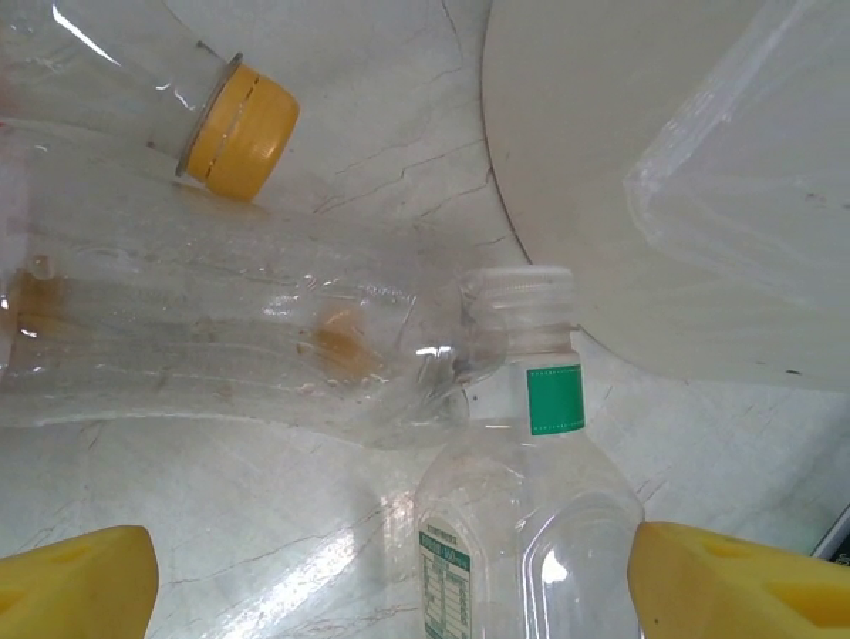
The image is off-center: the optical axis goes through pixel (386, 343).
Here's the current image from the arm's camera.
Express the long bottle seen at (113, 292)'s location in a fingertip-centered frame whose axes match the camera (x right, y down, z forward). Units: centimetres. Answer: (-5.4, -4.5, 1.6)
